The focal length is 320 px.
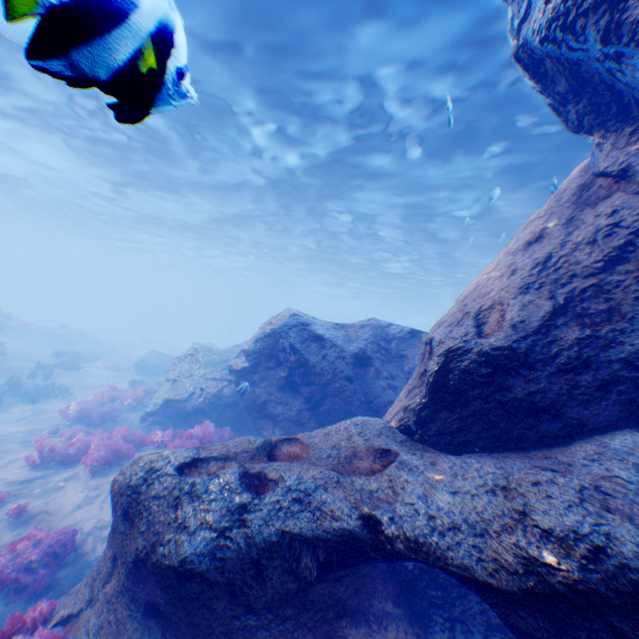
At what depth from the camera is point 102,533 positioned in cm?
614

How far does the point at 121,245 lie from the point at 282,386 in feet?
155

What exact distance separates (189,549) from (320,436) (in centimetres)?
221

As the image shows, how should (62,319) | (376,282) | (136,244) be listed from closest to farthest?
1. (376,282)
2. (136,244)
3. (62,319)

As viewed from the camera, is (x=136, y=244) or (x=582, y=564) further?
(x=136, y=244)

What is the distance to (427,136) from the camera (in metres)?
11.7

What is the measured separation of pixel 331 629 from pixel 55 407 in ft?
56.2

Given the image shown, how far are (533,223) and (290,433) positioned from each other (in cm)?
506

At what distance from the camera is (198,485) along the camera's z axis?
388 centimetres

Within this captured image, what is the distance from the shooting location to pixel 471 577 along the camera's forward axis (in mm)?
2809

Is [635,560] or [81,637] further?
[81,637]

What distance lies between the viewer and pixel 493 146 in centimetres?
1151

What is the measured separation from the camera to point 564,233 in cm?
425

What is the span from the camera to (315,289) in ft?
163

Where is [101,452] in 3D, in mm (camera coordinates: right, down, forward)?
(-5329, 3256, 7805)

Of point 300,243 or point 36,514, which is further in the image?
point 300,243

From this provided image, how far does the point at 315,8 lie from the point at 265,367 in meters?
9.39

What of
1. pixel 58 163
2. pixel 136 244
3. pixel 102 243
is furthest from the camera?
pixel 102 243

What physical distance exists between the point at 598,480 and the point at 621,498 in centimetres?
19

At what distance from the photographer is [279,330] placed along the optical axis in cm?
802

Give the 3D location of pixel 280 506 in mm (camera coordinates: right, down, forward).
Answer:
(-453, 2150, 3670)

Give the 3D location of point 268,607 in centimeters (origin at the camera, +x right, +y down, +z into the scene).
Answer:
(-58, 322, 358)

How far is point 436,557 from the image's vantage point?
9.69ft
